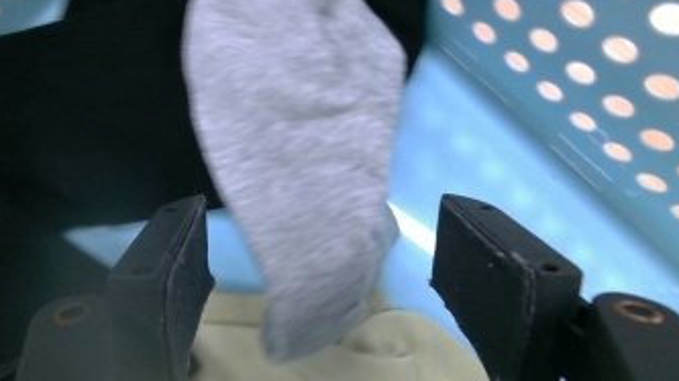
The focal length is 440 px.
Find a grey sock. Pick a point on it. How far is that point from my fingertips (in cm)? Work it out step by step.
Where the fingertips would meet: at (317, 227), depth: about 11.2 cm
Grey sock: at (294, 53), depth: about 13.7 cm
Forward = object depth - fingertip depth = 13.7 - 11.2 = 2.5 cm
Right of the fingertips: about -0.5 cm
Down from the fingertips: about -5.2 cm
Distance = sqrt(forward^2 + right^2 + down^2) = sqrt(2.5^2 + (-0.5)^2 + (-5.2)^2) = 5.8 cm
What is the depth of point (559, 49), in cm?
13.8
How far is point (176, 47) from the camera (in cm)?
16.3
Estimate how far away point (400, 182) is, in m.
0.170
